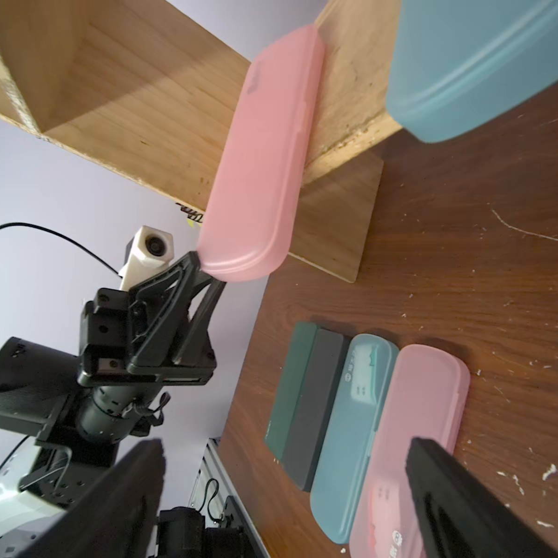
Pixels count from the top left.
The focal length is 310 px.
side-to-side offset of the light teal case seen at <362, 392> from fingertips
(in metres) right 0.105
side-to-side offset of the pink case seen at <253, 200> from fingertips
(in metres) left 0.015
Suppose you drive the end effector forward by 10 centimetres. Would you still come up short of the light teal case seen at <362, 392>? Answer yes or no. yes
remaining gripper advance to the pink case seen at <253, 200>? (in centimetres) 15.1
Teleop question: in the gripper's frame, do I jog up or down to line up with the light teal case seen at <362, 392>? down
